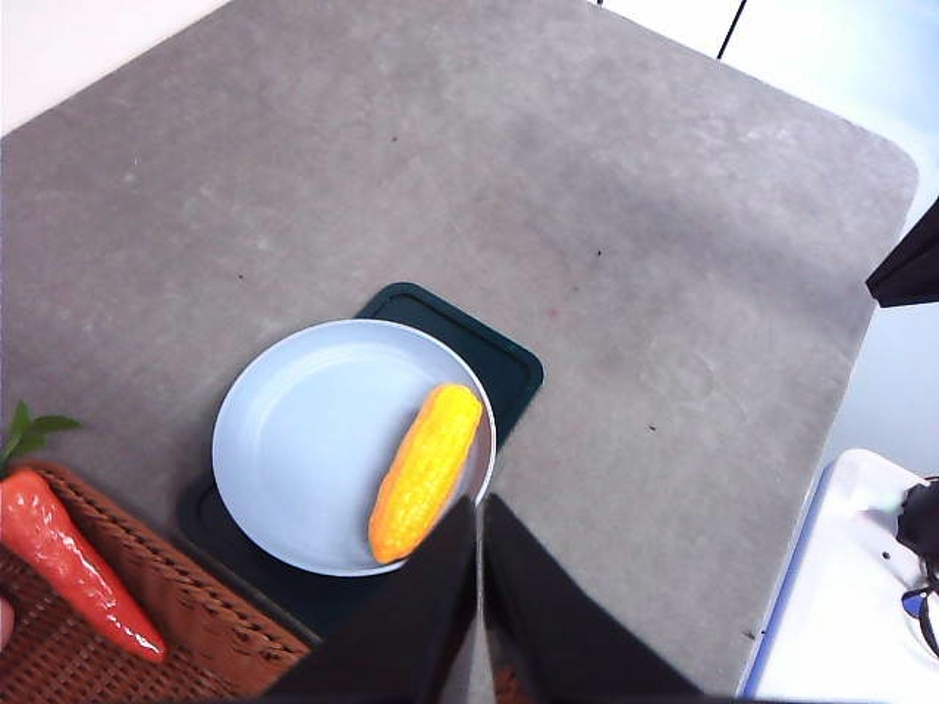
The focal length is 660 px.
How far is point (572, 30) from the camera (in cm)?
86.3
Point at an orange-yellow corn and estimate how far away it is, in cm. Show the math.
Position in the image: (418, 483)
Endpoints: (379, 560), (466, 387)
Apparent size = √((466 - 379)² + (560 - 387)²) = 194 px
Physical size ≈ 14.1 cm
Depth = focal length × physical size / apparent size = 660 × 14.1 / 194 = 48.0 cm
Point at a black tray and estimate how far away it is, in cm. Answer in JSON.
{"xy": [317, 600], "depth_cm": 45.0}
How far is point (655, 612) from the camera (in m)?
0.475
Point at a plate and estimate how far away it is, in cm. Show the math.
Position in the image: (317, 414)
Endpoints: (242, 530), (458, 356)
Apparent size = √((458 - 242)² + (530 - 356)²) = 277 px
Physical size ≈ 20.6 cm
Depth = focal length × physical size / apparent size = 660 × 20.6 / 277 = 49.1 cm
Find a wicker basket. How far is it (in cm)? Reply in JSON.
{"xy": [229, 651], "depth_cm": 39.6}
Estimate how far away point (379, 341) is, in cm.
55.3
